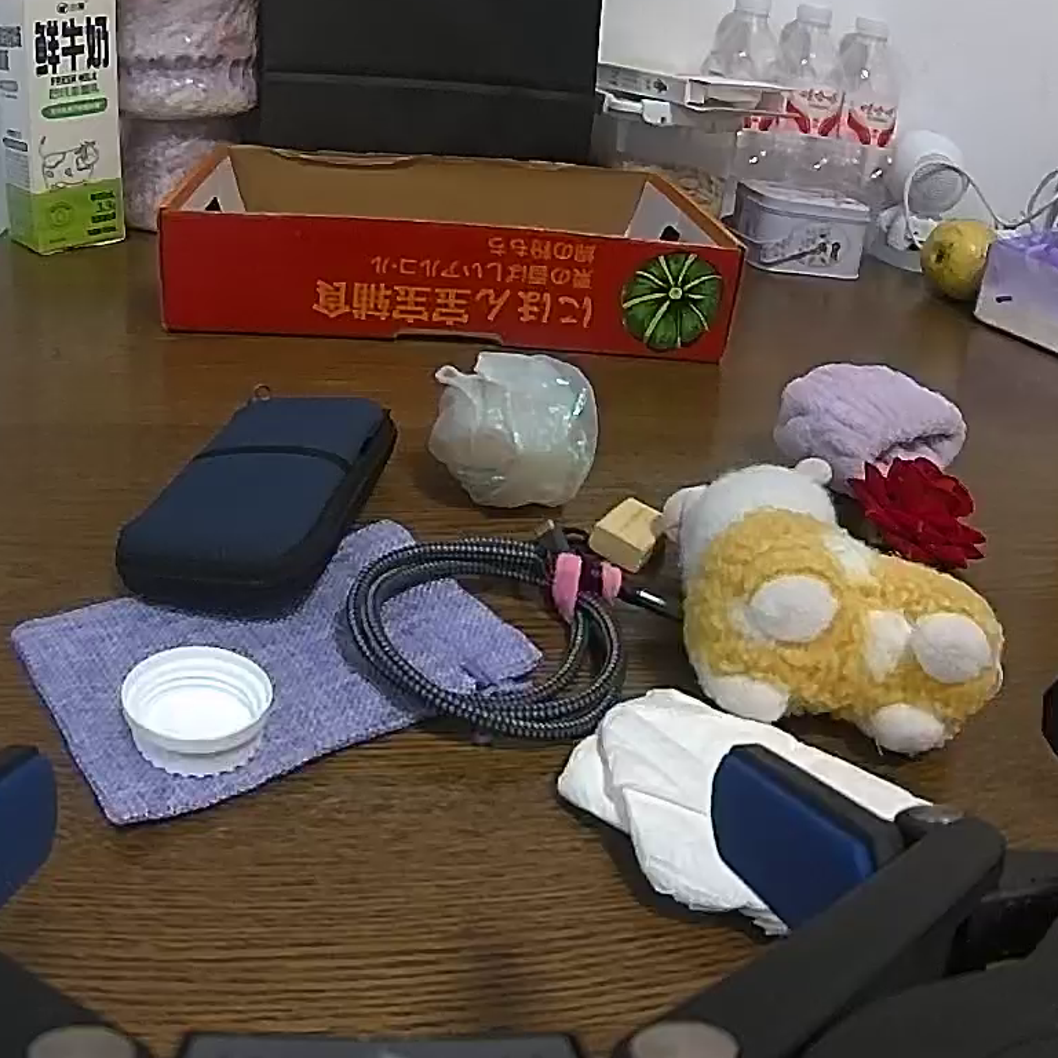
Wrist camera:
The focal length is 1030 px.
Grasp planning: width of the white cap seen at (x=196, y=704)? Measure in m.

Probably around 0.039 m.

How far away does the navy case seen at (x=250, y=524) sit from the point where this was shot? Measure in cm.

Around 33.5 cm.

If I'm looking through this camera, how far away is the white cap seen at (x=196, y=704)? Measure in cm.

27.1 cm, roughly.

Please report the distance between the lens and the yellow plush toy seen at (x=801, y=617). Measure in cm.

27.2 cm.

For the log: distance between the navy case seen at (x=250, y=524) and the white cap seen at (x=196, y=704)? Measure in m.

Best guess: 0.080 m.

